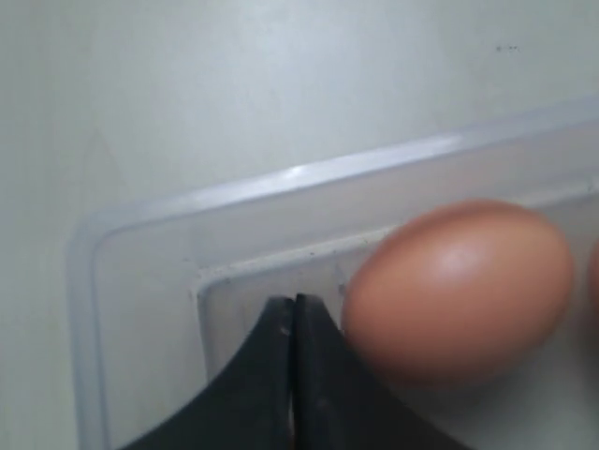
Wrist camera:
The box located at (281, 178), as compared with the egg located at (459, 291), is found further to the left in the image.
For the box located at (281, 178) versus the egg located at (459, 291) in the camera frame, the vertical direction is up.
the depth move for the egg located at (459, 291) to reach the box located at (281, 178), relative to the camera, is farther
